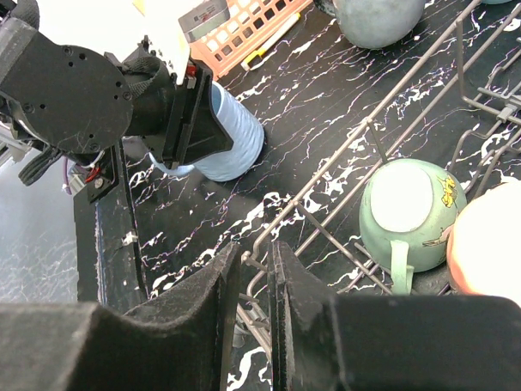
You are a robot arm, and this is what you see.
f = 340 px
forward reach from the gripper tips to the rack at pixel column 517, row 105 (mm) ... 168
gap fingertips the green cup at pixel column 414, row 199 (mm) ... 136
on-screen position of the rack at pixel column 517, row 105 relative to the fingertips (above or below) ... above
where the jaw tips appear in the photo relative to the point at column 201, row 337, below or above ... above
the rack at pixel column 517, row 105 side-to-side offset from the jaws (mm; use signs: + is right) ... 223
